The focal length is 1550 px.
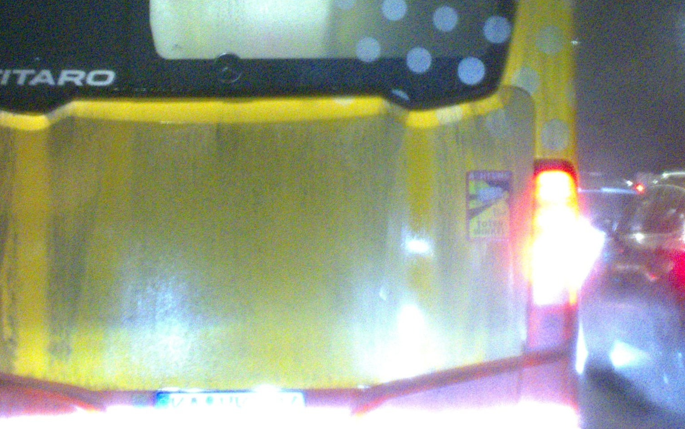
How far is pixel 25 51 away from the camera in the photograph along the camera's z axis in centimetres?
536

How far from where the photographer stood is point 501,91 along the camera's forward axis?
5377 mm

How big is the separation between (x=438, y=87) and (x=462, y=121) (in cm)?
15

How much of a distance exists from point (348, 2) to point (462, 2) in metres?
0.40

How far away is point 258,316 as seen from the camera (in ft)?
17.6

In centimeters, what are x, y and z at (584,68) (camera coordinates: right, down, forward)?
(84, -50, 539)

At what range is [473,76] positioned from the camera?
545 cm

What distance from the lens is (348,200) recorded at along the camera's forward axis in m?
5.40

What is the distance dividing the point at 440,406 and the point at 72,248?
4.57ft

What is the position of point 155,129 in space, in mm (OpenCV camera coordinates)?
(-646, -292, 5349)

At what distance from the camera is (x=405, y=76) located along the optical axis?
5397 millimetres

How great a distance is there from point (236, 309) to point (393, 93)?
0.93m

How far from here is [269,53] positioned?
5.38 meters

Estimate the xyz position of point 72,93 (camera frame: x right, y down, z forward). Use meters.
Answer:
(-0.94, -0.42, 5.37)

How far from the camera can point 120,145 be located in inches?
211

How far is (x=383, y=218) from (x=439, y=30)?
0.68 metres

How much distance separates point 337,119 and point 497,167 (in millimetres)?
581

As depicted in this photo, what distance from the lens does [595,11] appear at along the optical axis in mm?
5408
